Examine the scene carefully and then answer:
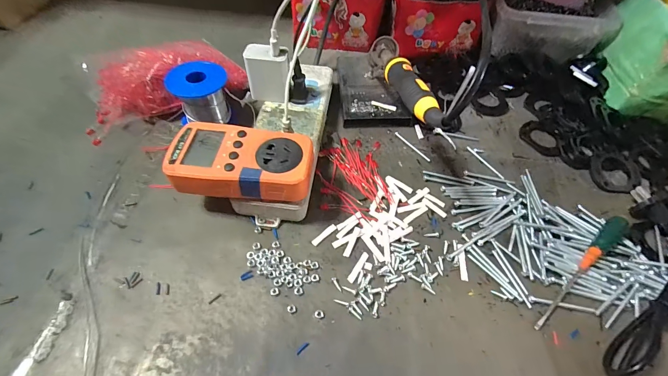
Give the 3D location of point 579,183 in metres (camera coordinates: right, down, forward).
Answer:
(0.287, -0.006, 0.372)

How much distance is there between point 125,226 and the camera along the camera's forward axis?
30.9 centimetres

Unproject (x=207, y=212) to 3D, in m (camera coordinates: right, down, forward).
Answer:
(-0.129, 0.025, 0.324)

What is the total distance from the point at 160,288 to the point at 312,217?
0.495 feet

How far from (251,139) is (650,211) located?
41.2 centimetres

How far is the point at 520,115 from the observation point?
1.432 feet

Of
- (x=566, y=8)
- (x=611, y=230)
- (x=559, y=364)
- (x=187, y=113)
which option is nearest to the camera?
(x=559, y=364)

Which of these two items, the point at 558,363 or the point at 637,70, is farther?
the point at 637,70

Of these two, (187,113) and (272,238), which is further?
(187,113)

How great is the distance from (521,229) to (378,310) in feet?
0.57

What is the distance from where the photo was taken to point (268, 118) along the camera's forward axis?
1.206ft

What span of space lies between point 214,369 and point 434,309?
0.19 meters

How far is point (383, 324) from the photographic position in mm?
270

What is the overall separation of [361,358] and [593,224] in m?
0.27

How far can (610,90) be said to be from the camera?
44.0cm

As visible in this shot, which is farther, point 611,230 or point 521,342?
point 611,230

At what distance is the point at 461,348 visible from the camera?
0.860 feet

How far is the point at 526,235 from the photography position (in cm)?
32.4

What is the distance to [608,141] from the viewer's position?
39.6cm

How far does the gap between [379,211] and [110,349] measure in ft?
0.84

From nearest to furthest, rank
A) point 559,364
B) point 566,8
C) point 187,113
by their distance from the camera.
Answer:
1. point 559,364
2. point 187,113
3. point 566,8

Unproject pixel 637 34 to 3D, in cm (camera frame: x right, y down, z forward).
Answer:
(39.1, -19.8, 41.0)

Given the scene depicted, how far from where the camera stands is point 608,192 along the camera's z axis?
361 mm
